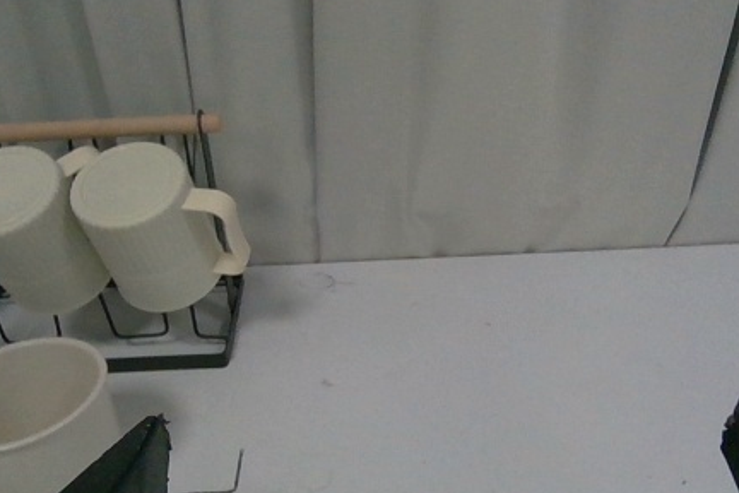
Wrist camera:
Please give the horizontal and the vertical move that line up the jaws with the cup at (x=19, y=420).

Move 22.1 centimetres left and 22.1 centimetres down.

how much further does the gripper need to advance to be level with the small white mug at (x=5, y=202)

Approx. 31.2 centimetres.

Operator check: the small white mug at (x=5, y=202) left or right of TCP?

The small white mug at (x=5, y=202)? left.

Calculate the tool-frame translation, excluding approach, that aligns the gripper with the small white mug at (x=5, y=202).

Move the gripper 23.5 centimetres left and 10.9 centimetres down.

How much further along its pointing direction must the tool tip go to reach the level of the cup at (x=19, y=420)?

23.7 centimetres.

